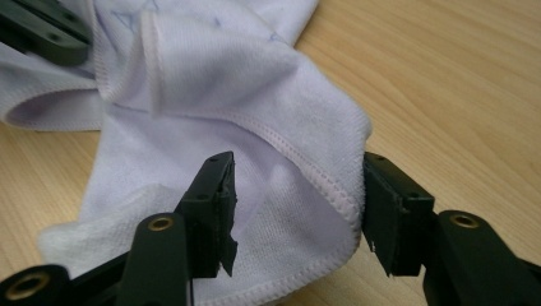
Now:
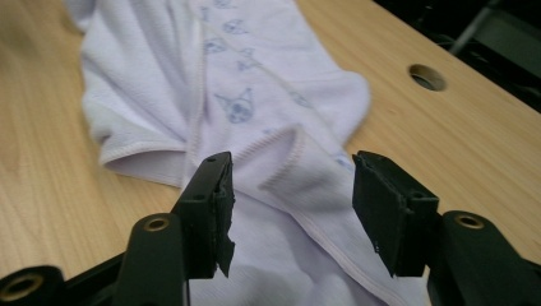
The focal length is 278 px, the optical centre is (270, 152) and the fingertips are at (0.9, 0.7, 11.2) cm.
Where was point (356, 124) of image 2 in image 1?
[307, 15]
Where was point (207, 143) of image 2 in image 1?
[117, 71]
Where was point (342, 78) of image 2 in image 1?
out of view
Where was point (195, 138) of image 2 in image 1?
[103, 70]
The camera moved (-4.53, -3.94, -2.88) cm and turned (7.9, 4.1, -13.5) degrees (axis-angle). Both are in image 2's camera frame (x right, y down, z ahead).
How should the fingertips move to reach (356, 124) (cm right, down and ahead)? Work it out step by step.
Match in image 1: (307, 15)
Lens distortion: small
Corrected for the turn = (307, 15) rotated by (-7.9, -4.1, 13.5) degrees = (310, 70)
Parallax in y = 70 − 124 = -54 px
Pixels from centre = 70 − 152 = -82 px
Depth = (focal length × move down − pixels from centre × move ahead) / parallax = (278 × (-3.94) − (-82) × (-2.88)) / (-54) = (-1095.32 − 236.16) / (-54) = -1331.48 / (-54) = 24.7 cm
Right of the camera = (x − centre x) × depth / focal length = (356 − 270) × 24.7 / 278 = 7.6 cm
Down from the camera = (y − centre y) × depth / focal length = (124 − 152) × 24.7 / 278 = -2.5 cm
Offset = (right, down, depth) − fingertips = (7.6, -2.5, 24.7) − (0.9, 0.7, 11.2) = (6.7, -3.2, 13.5) cm
Is that point where the fingertips would close? no
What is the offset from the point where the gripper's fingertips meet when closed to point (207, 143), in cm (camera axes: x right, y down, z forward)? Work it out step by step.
Match in image 1: (117, 71)
Lens distortion: small
Corrected for the turn = (117, 71) rotated by (-7.9, -4.1, 13.5) degrees = (116, 73)
Parallax in x = 116 − 207 = -91 px
Pixels from centre = 116 − 270 = -154 px
Depth = (focal length × move right − pixels from centre × move ahead) / parallax = (278 × (-4.53) − (-154) × (-2.88)) / (-91) = (-1259.34 − 443.52) / (-91) = -1702.86 / (-91) = 18.7 cm
Right of the camera = (x − centre x) × depth / focal length = (207 − 270) × 18.7 / 278 = -4.2 cm
Down from the camera = (y − centre y) × depth / focal length = (143 − 152) × 18.7 / 278 = -0.6 cm
Offset = (right, down, depth) − fingertips = (-4.2, -0.6, 18.7) − (0.9, 0.7, 11.2) = (-5.1, -1.3, 7.5) cm
Is that point where the fingertips would close? no
